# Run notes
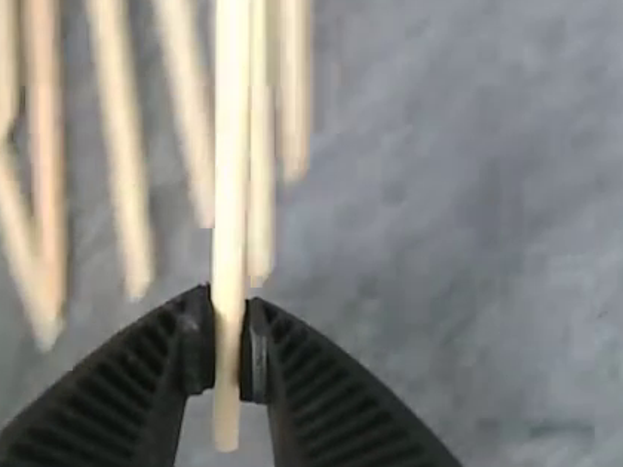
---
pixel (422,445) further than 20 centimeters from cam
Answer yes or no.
no
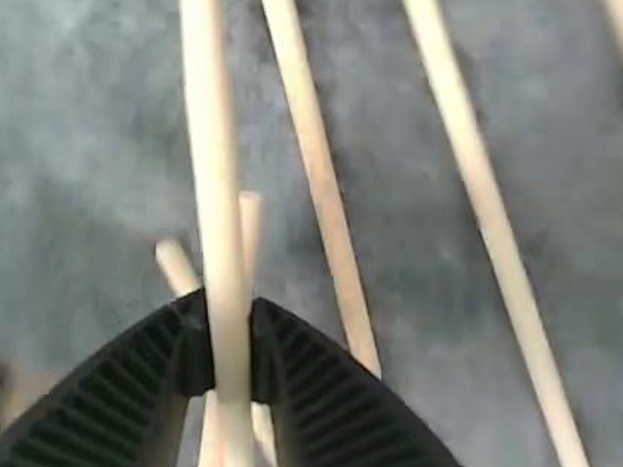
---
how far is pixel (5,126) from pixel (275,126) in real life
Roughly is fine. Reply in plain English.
Approximately 6 centimeters.
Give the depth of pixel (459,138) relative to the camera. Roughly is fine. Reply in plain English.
The camera is 14 centimeters from pixel (459,138).
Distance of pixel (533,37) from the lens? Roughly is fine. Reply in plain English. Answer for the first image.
It's 20 centimeters away.
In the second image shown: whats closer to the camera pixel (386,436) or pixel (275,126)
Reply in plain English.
Pretty sure it's pixel (386,436).
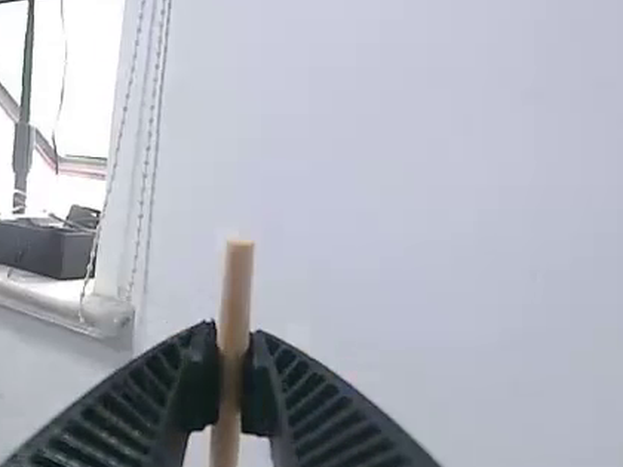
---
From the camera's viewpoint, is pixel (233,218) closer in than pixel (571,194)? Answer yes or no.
no
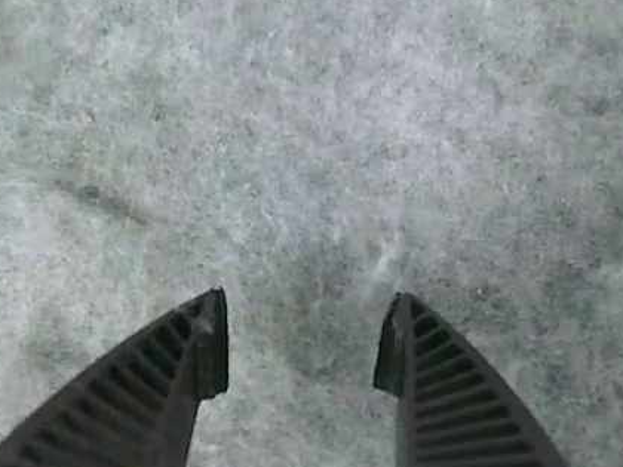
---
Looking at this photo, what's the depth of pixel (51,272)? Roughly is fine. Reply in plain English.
15 centimeters from the camera.
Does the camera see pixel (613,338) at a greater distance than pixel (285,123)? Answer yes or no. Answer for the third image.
no
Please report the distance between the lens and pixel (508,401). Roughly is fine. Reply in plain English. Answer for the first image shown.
That's 23 centimeters.
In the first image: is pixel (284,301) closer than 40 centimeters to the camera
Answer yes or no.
yes
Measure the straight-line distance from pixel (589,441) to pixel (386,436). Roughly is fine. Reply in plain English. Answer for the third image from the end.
Roughly 9 centimeters.
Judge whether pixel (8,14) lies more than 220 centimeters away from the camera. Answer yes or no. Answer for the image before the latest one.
no
